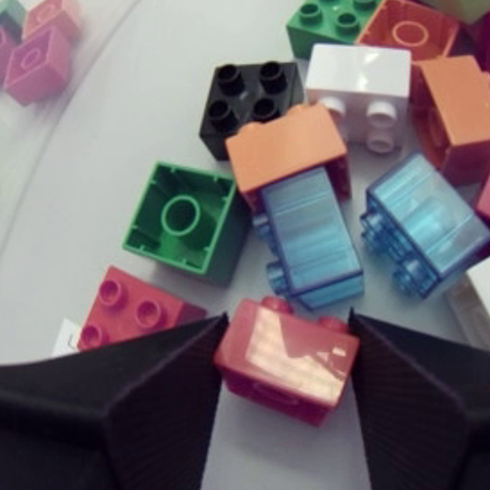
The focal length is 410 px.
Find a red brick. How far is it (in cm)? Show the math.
Pixel: (288, 358)
Edge pixels: (226, 333), (345, 381)
Span in pixels = √((345 - 226)² + (381 - 333)²) = 128 px
Physical span ≈ 3.0 cm
Depth = focal length × physical span / span in pixels = 410 × 3.0 / 128 = 9.6 cm
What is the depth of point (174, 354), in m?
0.07
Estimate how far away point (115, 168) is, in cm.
16.2
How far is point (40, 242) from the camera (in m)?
0.16
